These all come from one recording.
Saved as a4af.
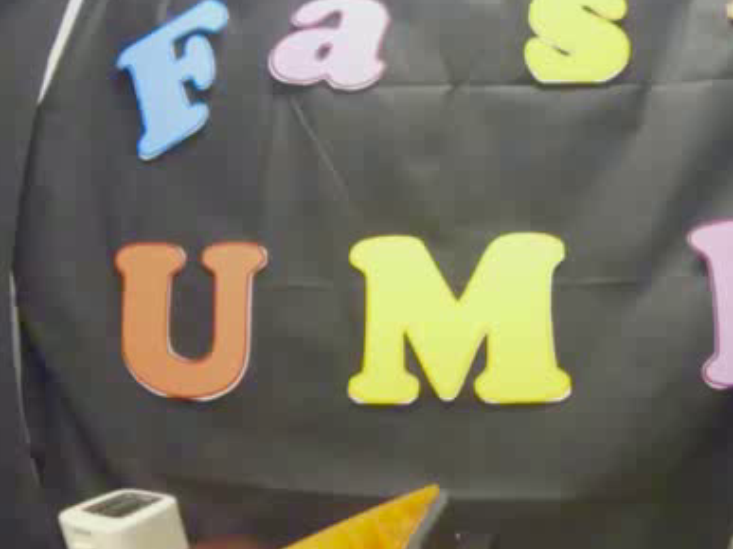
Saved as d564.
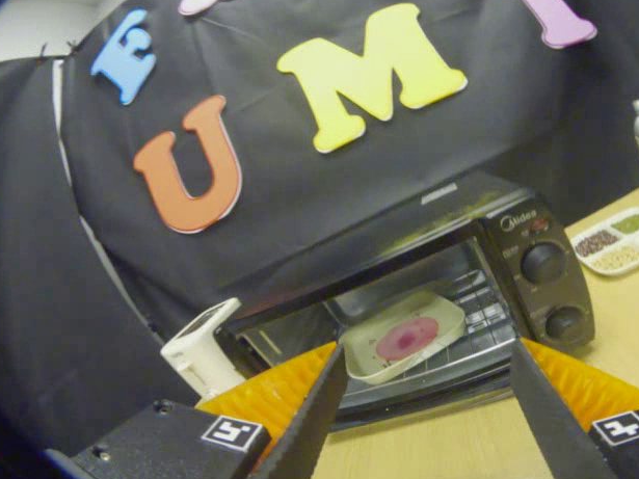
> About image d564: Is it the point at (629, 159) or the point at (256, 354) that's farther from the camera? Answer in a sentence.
Comparing how far the point at (629, 159) and the point at (256, 354) are from the camera, the farther is the point at (629, 159).
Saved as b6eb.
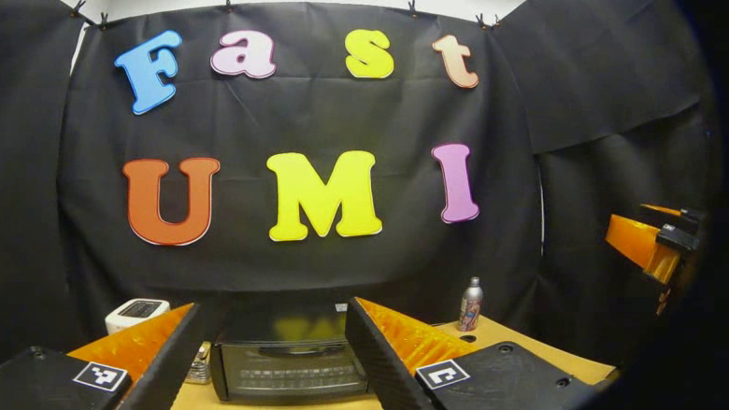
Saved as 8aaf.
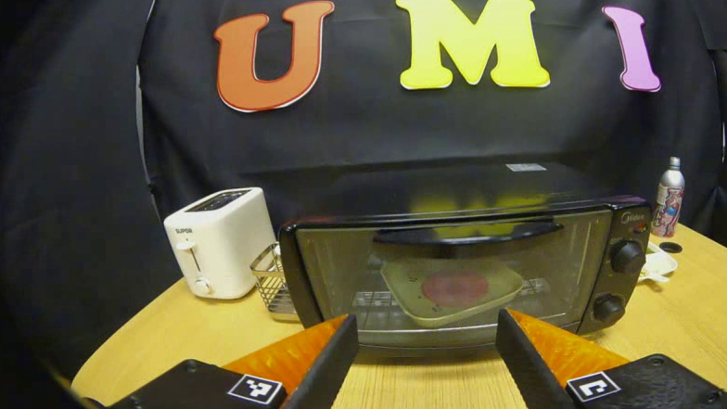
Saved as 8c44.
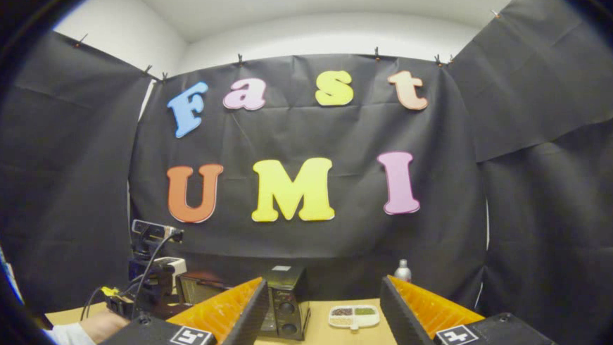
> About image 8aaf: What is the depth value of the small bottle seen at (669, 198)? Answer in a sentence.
The camera is separated from the small bottle seen at (669, 198) by 32.6 centimetres.
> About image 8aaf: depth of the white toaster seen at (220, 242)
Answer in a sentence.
Looking through the camera, the white toaster seen at (220, 242) is about 40.5 centimetres away.
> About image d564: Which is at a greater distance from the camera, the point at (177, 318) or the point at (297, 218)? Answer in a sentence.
When the point at (177, 318) and the point at (297, 218) are compared by camera distance, the farther is the point at (177, 318).
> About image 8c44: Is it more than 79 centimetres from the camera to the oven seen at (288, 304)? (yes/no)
No.
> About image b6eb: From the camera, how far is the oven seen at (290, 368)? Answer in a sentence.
From the look of it, the oven seen at (290, 368) is 45.7 centimetres from the camera.
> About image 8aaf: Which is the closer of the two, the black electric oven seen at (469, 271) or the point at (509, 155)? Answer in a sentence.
Checking the black electric oven seen at (469, 271) against the point at (509, 155), the one with less depth is the black electric oven seen at (469, 271).
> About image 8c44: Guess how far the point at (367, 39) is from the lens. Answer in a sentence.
From the lens, the point at (367, 39) is about 137.2 centimetres away.
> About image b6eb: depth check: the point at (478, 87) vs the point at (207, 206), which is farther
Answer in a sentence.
Of the point at (478, 87) and the point at (207, 206), the more distant from the viewpoint is the point at (478, 87).
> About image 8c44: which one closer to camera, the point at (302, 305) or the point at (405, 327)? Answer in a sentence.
Of the point at (405, 327) and the point at (302, 305), the one nearer the lens is the point at (405, 327).
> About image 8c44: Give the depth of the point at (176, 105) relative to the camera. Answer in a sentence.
The range from the camera to the point at (176, 105) is 105.7 centimetres.
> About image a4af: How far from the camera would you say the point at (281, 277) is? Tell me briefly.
The point at (281, 277) is at a depth of 102.9 centimetres.
